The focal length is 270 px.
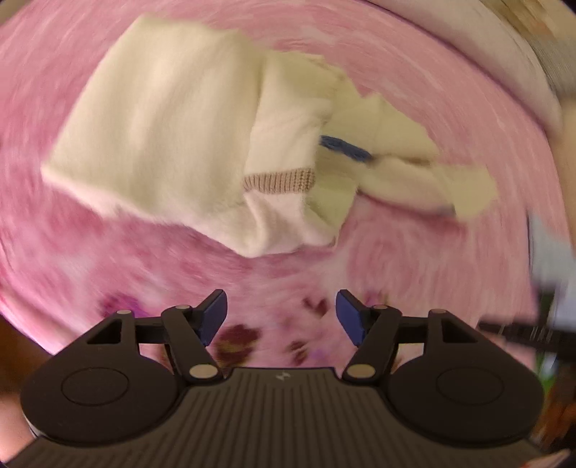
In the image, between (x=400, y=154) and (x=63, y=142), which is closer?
(x=63, y=142)

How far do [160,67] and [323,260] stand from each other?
0.267 meters

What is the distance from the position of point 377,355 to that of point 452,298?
349 mm

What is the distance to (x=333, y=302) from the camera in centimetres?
28.8

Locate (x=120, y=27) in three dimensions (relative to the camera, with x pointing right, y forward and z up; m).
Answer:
(-0.325, 0.348, 0.403)

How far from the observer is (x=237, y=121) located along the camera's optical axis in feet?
0.723

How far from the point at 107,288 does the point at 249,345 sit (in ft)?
0.535

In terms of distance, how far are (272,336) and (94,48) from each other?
57.4 cm

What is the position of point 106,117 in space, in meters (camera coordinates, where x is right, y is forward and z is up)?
(-0.160, 0.190, 0.101)

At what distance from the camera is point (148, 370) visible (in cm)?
5.6

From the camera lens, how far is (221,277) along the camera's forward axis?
0.270 meters

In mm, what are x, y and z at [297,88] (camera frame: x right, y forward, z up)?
(15, 231, 133)

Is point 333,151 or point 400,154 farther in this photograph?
point 400,154

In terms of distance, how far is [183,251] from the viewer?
265 millimetres

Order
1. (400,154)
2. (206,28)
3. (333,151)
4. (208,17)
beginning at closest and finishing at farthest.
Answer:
(206,28)
(333,151)
(400,154)
(208,17)

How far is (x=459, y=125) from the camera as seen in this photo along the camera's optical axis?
453 millimetres

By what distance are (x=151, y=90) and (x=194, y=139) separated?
0.221 feet

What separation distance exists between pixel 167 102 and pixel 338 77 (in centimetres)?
31.3

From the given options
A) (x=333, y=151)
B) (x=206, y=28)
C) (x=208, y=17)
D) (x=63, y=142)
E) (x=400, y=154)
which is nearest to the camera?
(x=63, y=142)

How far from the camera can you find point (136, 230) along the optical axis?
0.841 feet

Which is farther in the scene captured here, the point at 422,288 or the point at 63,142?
the point at 422,288

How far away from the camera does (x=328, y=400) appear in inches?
1.99

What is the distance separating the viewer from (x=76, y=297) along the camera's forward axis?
0.222 metres
